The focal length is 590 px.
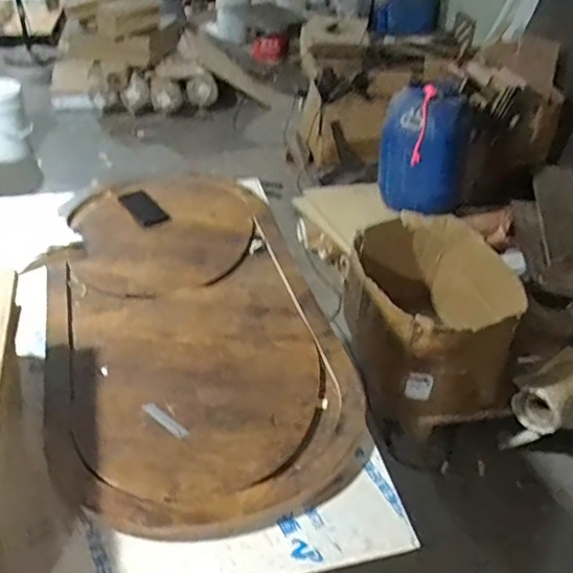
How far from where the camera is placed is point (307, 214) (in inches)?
105.14

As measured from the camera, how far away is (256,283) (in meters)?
1.33

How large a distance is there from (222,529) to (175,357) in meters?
0.36

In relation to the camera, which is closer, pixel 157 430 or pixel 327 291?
pixel 157 430

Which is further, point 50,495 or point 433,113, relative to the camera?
point 433,113

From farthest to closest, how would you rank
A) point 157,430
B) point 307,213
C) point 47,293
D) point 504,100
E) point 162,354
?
1. point 307,213
2. point 504,100
3. point 47,293
4. point 162,354
5. point 157,430

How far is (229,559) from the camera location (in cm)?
84.6

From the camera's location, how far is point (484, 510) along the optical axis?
2.09 m

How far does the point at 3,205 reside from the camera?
5.031 ft

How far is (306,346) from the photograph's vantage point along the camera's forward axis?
3.823 ft

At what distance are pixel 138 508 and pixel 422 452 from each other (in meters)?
1.47

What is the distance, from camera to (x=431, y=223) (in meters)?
2.08

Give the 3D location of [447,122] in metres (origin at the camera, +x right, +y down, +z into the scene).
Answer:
(0.670, -0.683, 2.448)

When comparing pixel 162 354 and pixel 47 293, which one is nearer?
pixel 162 354

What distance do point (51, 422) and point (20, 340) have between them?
0.24 meters

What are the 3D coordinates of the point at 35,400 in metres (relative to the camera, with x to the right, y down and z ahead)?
(-0.448, 0.204, 1.044)

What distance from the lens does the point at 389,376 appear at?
2.07 meters

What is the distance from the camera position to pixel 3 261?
4.408ft

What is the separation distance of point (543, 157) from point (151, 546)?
224.2cm

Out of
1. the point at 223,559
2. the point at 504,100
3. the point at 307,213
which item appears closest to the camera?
the point at 223,559

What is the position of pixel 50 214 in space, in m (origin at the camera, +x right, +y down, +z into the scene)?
(-0.587, -0.178, 1.460)

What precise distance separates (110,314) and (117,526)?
0.48 meters

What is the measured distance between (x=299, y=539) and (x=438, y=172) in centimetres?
183.7
